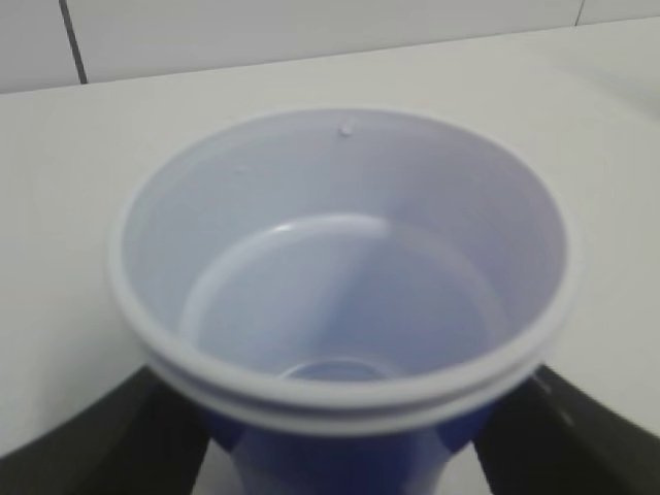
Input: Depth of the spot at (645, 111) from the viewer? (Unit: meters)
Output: The spot at (645, 111) sits about 0.319 meters away.
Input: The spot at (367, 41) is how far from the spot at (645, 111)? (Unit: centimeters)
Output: About 19.2 centimeters, straight-line.
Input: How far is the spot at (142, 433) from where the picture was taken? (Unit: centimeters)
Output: 8.0 centimeters, roughly.
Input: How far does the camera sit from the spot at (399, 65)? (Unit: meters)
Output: Somewhere near 0.362 meters.
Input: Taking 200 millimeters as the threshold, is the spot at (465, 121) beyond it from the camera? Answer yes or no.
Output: Yes.
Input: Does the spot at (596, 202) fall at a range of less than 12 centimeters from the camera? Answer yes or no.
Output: No.
